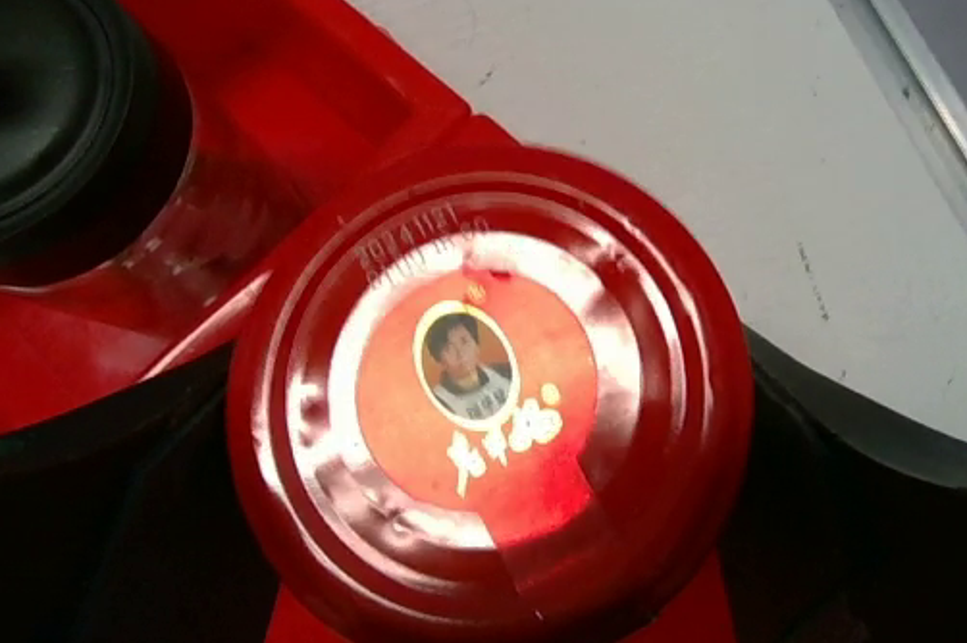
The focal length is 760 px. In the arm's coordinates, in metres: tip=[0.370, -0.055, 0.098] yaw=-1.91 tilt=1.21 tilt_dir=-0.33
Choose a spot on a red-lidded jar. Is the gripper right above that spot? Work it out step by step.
Red-lidded jar: pixel (494, 407)
Going straight down, the gripper lands at: (508, 318)
Offset right in the picture ≈ 0.003 m
Offset up in the picture ≈ -0.023 m
Picture right, in the arm's axes = (cos(yaw), sin(yaw)) = (cos(-1.91), sin(-1.91)) = (-0.333, -0.943)
Picture up, in the arm's axes = (-sin(yaw), cos(yaw)) = (0.943, -0.333)
Move = offset right × picture right + offset up × picture up = 0.003 × (-0.333, -0.943) + (-0.023) × (0.943, -0.333) = (-0.023, 0.005) m
Target = tip + move = (0.370, -0.055) + (-0.023, 0.005) = (0.347, -0.050) m
Length of the move = √((-0.023)² + 0.005²) = 0.024 m
Lined up (within 0.02 m)? 0.024 ≥ 0.02, so no
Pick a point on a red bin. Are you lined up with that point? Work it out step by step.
Red bin: pixel (318, 33)
Going straight down, the gripper lands at: (508, 318)
Offset right in the picture ≈ -0.047 m
Offset up in the picture ≈ 0.070 m
Picture right, in the arm's axes = (cos(yaw), sin(yaw)) = (cos(-1.91), sin(-1.91)) = (-0.333, -0.943)
Picture up, in the arm's axes = (-sin(yaw), cos(yaw)) = (0.943, -0.333)
Move = offset right × picture right + offset up × picture up = -0.047 × (-0.333, -0.943) + 0.070 × (0.943, -0.333) = (0.082, 0.021) m
Target = tip + move = (0.370, -0.055) + (0.082, 0.021) = (0.452, -0.034) m
Length of the move = √(0.082² + 0.021²) = 0.085 m
Lined up (within 0.02 m)? 0.085 ≥ 0.02, so no
